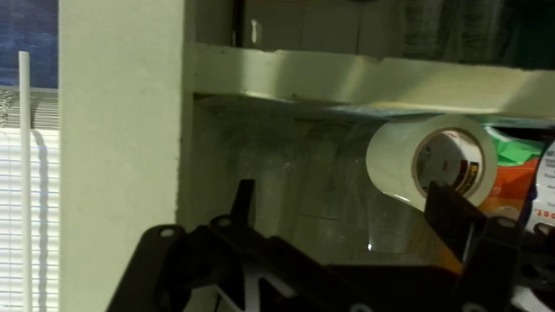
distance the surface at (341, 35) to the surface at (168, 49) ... 39cm.
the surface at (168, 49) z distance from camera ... 12cm.
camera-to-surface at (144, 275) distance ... 9cm.
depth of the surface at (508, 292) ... 7cm.
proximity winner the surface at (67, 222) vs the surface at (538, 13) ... The surface at (67, 222).
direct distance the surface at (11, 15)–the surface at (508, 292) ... 82cm.
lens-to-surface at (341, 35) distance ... 46cm.
